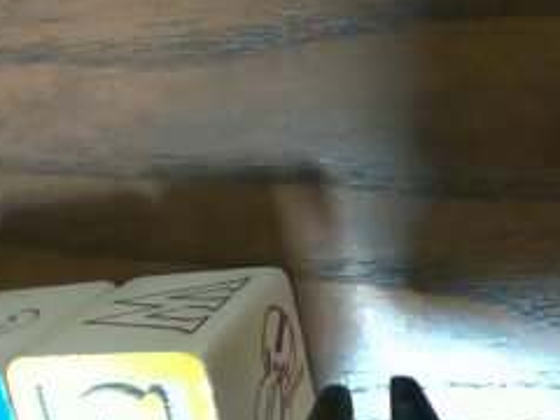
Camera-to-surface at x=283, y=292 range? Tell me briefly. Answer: Somewhere near 5 inches.
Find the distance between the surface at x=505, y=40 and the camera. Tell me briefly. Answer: About 4 inches from the camera.
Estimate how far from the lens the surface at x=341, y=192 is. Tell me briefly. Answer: About 4 inches.
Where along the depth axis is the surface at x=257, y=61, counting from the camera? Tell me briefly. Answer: The depth is 4 inches.
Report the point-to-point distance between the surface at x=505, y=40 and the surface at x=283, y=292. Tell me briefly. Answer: Close to 2 inches.
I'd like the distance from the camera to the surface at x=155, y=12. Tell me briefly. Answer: Around 5 inches.
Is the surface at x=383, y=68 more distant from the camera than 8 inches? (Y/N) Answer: N
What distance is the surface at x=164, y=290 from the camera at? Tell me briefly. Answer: Its depth is about 5 inches.
